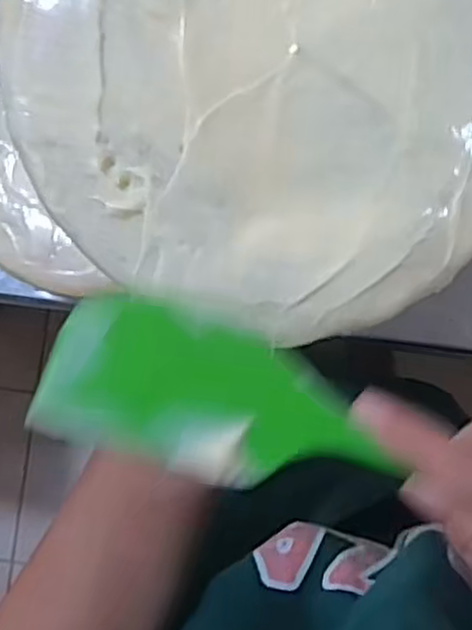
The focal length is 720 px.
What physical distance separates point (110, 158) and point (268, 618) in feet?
0.60

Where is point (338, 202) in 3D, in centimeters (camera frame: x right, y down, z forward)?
(3.8, -4.2, 25.5)

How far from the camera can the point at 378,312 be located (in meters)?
0.27

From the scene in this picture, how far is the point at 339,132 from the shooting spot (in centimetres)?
24.9

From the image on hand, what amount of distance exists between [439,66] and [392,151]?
0.04 meters

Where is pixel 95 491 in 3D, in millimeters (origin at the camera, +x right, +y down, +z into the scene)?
(-58, 72, 327)

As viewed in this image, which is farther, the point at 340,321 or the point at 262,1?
the point at 340,321

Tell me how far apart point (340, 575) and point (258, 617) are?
38 millimetres

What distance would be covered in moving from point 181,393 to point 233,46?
11.8 cm

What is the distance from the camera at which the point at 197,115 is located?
242mm

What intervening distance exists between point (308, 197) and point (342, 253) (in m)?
0.02

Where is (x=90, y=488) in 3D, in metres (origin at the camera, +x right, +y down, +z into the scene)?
(-0.060, 0.071, 0.328)

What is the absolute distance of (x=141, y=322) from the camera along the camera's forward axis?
0.23m

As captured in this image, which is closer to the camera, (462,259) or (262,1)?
(262,1)

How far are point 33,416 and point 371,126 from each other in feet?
0.48

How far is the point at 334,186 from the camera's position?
25.4cm

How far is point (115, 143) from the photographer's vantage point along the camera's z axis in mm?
244

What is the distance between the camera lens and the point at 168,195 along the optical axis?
246mm

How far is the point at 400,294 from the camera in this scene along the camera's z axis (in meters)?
0.27

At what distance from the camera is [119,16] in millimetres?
234
